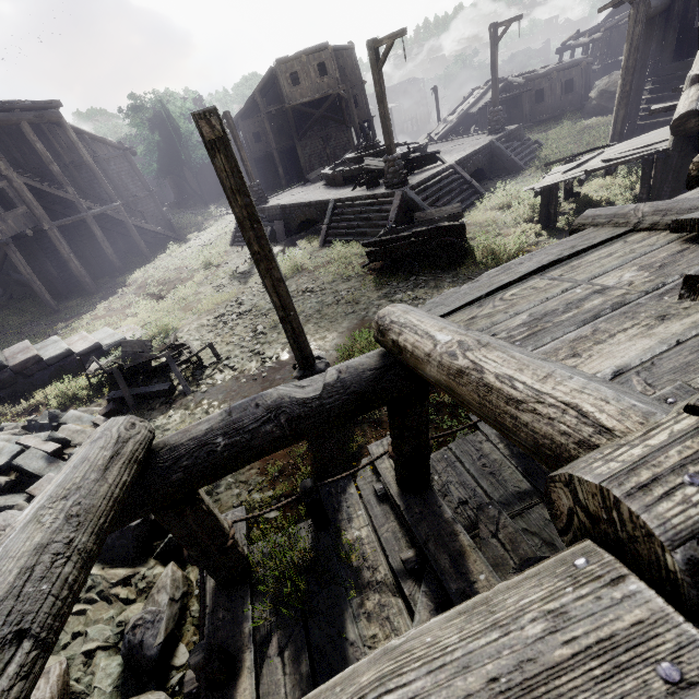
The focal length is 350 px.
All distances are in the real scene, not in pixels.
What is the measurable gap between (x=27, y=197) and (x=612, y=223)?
2492 cm

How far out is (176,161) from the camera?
119ft

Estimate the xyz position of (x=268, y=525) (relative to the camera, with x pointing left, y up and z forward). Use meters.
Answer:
(1.10, -2.38, 4.71)

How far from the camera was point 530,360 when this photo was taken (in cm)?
151

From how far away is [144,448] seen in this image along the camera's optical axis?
252cm

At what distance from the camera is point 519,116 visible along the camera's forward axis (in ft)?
93.7

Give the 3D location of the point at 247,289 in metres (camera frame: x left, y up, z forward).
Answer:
(3.96, 2.31, 13.55)

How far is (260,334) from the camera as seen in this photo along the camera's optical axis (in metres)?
9.96

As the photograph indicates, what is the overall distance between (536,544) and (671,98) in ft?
63.7

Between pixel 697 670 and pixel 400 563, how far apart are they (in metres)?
3.73

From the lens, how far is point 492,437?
479cm

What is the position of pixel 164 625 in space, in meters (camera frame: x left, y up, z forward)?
(2.05, -3.05, 3.87)

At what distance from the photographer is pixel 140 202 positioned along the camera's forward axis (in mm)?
26219

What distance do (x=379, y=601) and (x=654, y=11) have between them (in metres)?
17.9

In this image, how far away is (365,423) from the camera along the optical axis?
19.9 feet

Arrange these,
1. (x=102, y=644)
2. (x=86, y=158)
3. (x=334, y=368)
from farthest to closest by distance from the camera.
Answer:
(x=86, y=158) > (x=102, y=644) > (x=334, y=368)

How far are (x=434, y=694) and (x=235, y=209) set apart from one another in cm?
461

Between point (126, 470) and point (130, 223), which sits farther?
point (130, 223)

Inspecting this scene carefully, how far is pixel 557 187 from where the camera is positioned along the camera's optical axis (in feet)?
33.0

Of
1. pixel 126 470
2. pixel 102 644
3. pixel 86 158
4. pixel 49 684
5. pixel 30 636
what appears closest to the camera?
pixel 30 636

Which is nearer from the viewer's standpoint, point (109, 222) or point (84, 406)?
point (84, 406)

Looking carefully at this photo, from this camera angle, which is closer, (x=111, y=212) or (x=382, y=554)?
(x=382, y=554)

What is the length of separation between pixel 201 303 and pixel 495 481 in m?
12.0
